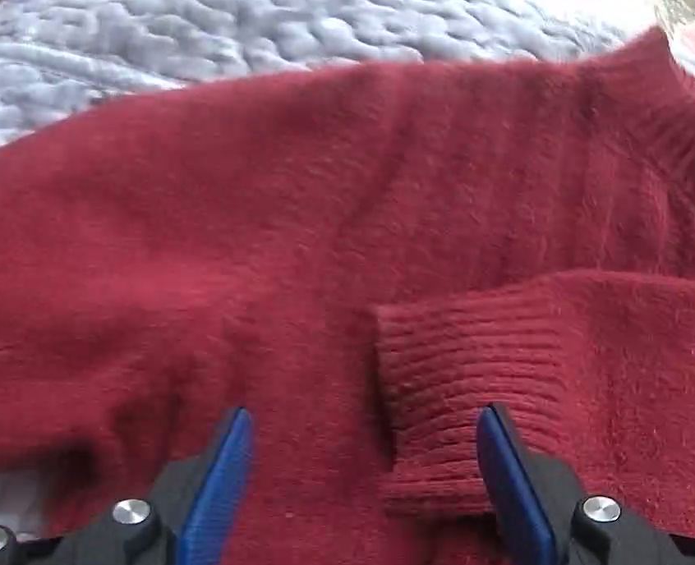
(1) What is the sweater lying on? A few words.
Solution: A grey quilted cover
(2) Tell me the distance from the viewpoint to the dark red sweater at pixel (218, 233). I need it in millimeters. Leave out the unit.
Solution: 190
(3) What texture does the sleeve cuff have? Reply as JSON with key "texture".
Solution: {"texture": "ribbed"}
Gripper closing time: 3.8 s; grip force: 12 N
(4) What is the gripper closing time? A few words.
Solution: 3.8 s
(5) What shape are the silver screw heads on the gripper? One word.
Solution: Round
